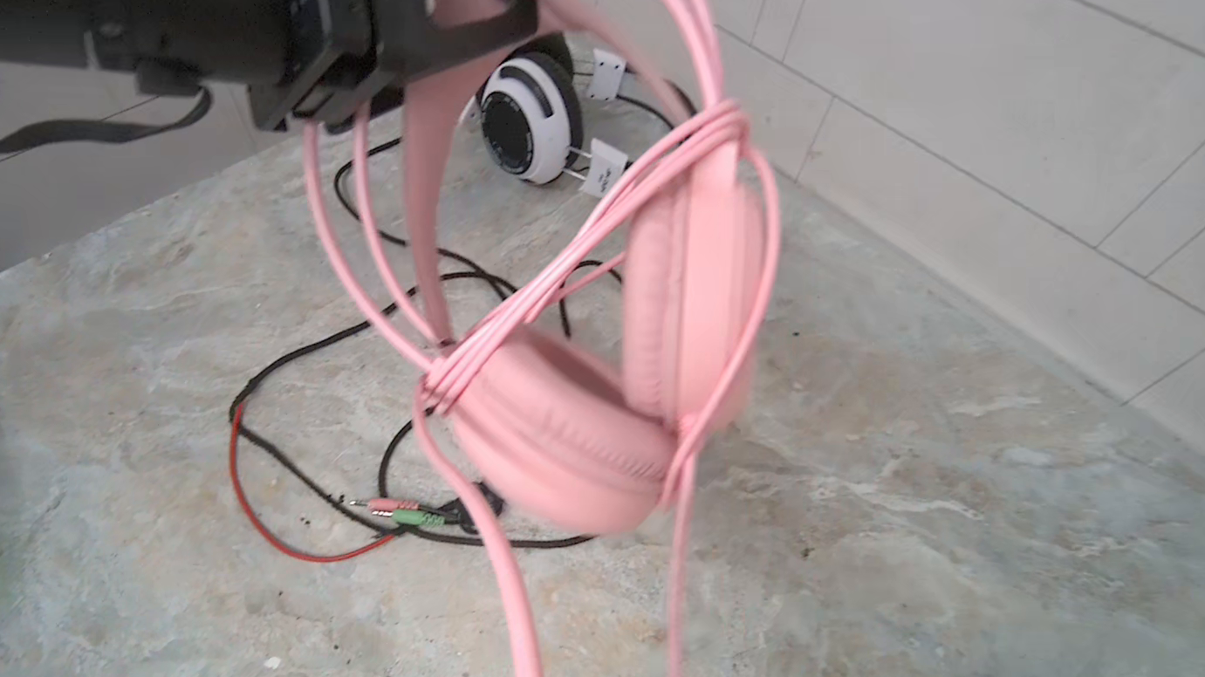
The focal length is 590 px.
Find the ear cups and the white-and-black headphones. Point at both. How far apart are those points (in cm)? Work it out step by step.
Ear cups: pixel (575, 427), depth ~ 21.7 cm
White-and-black headphones: pixel (530, 110), depth ~ 49.7 cm
Difference across the image ~ 24.6 cm
Depth difference = 49.7 - 21.7 = 28.0 cm
Total distance = sqrt(difference across the image**2 + depth difference**2) = sqrt(24.6**2 + 28.0**2) = 37.3 cm
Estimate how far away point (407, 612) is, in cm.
37.6
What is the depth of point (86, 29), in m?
0.169
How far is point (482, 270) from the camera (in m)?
0.511
